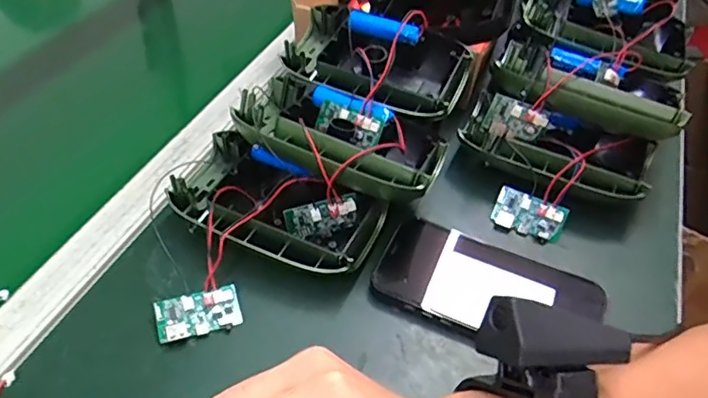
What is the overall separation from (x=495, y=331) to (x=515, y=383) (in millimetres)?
28

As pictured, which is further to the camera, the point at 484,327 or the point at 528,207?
the point at 528,207

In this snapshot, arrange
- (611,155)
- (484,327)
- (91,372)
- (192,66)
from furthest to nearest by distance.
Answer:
(192,66), (611,155), (91,372), (484,327)

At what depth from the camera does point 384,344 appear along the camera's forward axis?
38.8 centimetres

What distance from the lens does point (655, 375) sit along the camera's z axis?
0.299m

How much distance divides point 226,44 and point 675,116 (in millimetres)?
879

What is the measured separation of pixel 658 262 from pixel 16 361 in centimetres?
46.8

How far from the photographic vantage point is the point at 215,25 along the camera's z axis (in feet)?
3.614

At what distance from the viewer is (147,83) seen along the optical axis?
1.131 m

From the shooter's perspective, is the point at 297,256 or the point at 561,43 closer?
the point at 297,256

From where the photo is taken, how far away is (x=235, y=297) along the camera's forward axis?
0.398 m

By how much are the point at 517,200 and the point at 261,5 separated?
0.788 meters

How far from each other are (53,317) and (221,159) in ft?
0.565

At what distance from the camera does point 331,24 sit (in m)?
0.537

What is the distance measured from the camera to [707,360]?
31.5cm

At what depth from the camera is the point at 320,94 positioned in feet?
1.538

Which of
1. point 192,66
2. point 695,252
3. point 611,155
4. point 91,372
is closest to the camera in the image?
point 91,372

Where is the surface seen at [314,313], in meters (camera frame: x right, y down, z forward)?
(-0.028, 0.080, 0.399)

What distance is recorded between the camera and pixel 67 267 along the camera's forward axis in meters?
0.419

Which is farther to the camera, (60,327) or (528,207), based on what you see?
(528,207)

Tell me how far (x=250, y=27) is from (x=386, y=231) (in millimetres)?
790

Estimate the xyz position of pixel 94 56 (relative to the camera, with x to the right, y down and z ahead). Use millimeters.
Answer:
(-485, -266, 1061)

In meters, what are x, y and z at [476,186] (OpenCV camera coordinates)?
(0.107, -0.010, 0.496)
